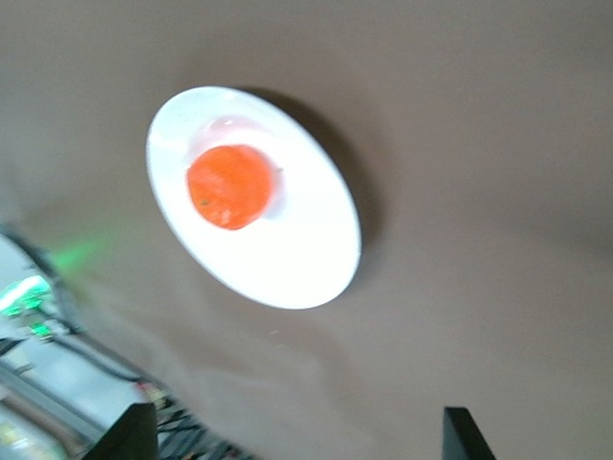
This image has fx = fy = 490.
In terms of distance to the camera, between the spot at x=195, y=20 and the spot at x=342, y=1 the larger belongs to the spot at x=195, y=20.
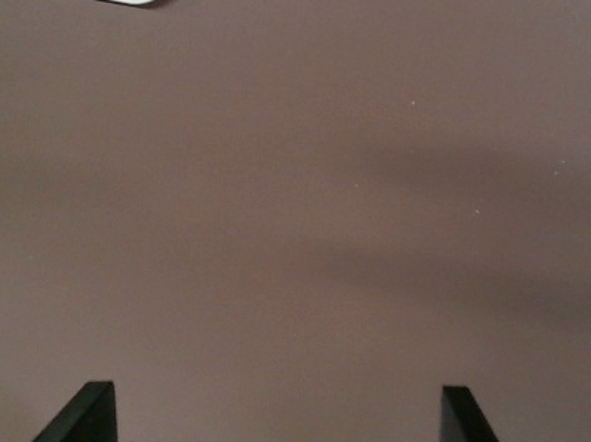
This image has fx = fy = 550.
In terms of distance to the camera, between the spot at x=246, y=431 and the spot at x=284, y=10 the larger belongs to the spot at x=246, y=431.
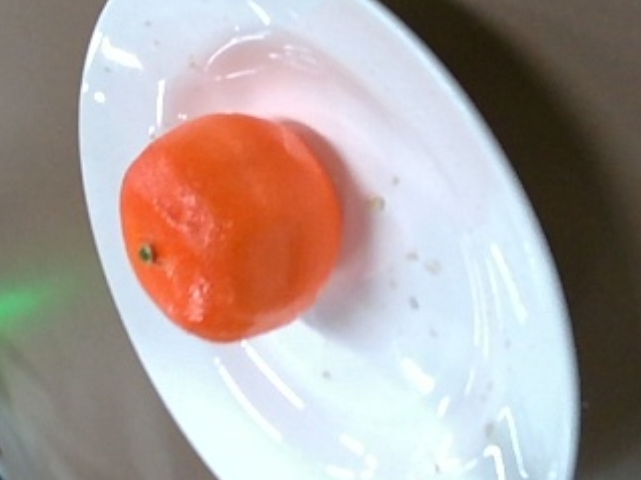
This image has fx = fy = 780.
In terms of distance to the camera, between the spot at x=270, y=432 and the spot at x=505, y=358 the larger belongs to the spot at x=270, y=432.
